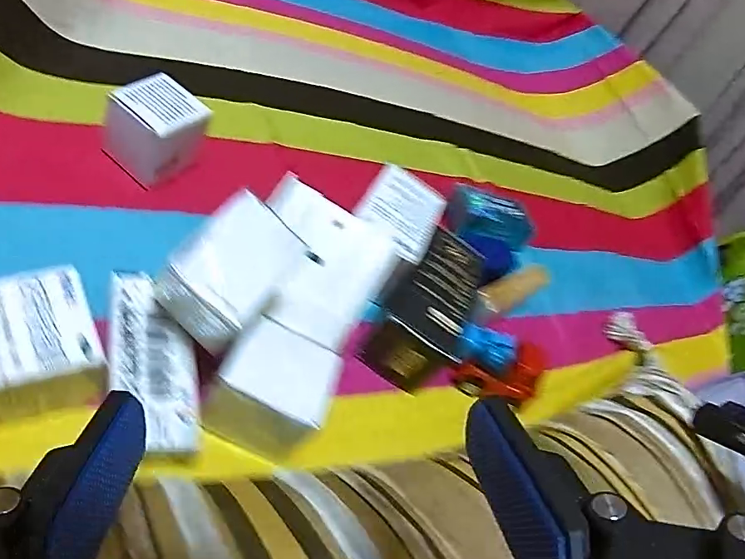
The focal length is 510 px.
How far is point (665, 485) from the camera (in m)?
0.181
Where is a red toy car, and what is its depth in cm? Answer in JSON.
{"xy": [518, 384], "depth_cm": 25.4}
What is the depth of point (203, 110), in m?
0.257
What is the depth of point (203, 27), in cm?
39.1
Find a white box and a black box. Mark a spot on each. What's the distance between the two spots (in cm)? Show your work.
White box: pixel (153, 118), depth: about 23.9 cm
Black box: pixel (416, 339), depth: about 22.4 cm
Offset in the image plane: about 16.3 cm
Depth offset = 23.9 - 22.4 = 1.5 cm
Total distance = sqrt(offset in the image plane^2 + depth offset^2) = sqrt(16.3^2 + 1.5^2) = 16.4 cm
